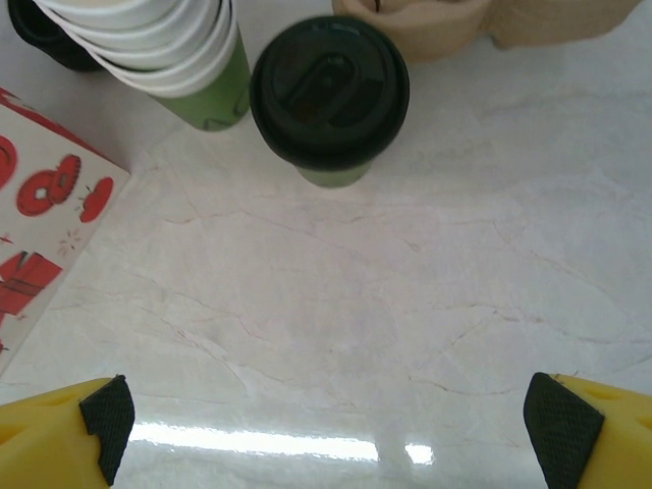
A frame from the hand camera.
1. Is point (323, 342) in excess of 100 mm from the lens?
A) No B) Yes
B
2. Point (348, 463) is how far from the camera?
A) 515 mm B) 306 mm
B
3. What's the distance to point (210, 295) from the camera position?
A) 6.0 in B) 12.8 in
B
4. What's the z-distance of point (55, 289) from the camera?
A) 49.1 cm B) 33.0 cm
B
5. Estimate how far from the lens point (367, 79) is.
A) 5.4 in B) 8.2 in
B
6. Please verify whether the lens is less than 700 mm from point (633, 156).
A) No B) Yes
B
